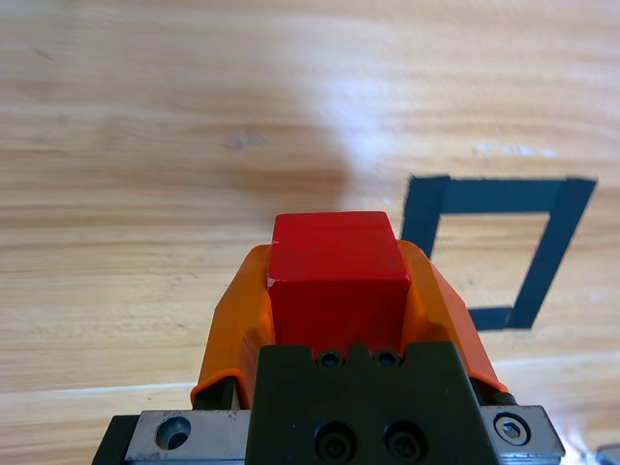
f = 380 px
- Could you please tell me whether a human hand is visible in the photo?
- No, there isn't one.
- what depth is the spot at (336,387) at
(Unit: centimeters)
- Estimated at 7.0 centimetres.
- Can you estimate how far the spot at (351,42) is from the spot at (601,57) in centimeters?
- ~11.1 centimetres
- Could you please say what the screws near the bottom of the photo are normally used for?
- Fastening parts together.
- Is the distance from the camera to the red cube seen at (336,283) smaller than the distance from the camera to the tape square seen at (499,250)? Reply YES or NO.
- YES
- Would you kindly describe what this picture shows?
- A gripper with orange fingers holds a red cube above a wooden surface, with a dark blue tape outline to the right.
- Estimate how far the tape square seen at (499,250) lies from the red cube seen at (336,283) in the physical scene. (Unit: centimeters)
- Best guess: 13.9 centimetres.
